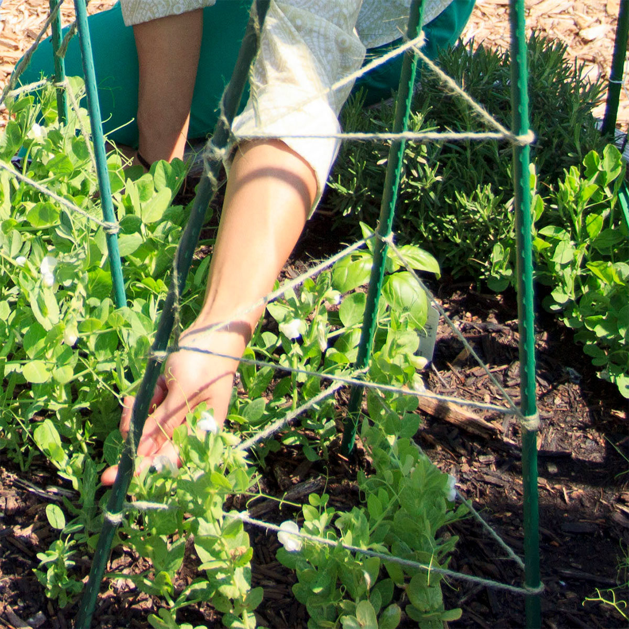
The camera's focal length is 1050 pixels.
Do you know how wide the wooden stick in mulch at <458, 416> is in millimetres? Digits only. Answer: 20
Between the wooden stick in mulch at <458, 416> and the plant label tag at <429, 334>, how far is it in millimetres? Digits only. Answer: 87
